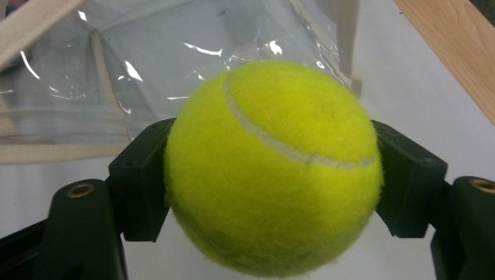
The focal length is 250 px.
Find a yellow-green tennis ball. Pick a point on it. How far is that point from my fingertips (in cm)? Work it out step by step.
Where the fingertips would meet: pixel (267, 154), depth ~ 11.2 cm
Yellow-green tennis ball: pixel (273, 166), depth ~ 6.4 cm
Ahead = object depth - fingertip depth = 6.4 - 11.2 = -4.8 cm
Right of the fingertips ~ -0.2 cm
Down from the fingertips ~ 0.0 cm
Total distance = sqrt(ahead**2 + right**2 + down**2) = sqrt((-4.8)**2 + (-0.2)**2 + 0.0**2) = 4.8 cm
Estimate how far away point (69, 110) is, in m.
0.28
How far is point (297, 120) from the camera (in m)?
0.07
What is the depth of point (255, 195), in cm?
6.3
